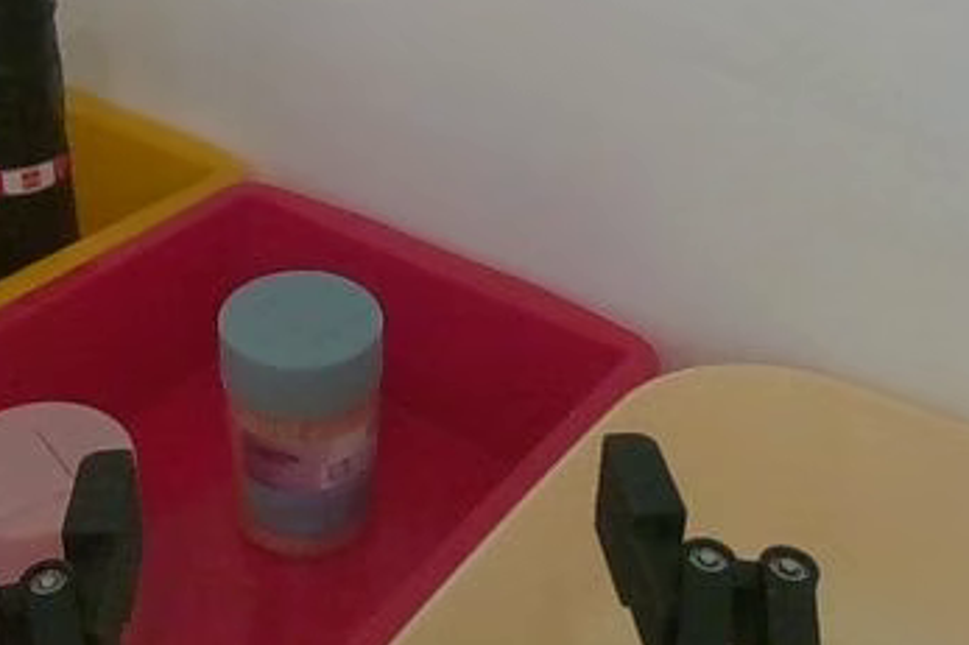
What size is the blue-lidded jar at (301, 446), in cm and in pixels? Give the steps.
True size ≈ 8.8 cm
Endpoints: (301, 272), (301, 554)
Size in the image = 554 - 272 = 282 px
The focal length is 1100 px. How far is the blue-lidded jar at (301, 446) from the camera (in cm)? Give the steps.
Distance = focal length × true size / size in the image = 1100 × 8.8 / 282 = 34.3 cm
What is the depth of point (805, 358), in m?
0.33
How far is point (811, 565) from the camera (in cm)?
14.8
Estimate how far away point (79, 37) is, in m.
0.48
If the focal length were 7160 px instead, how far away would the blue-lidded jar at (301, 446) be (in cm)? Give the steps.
Distance = focal length × true size / size in the image = 7160 × 8.8 / 282 = 223.4 cm
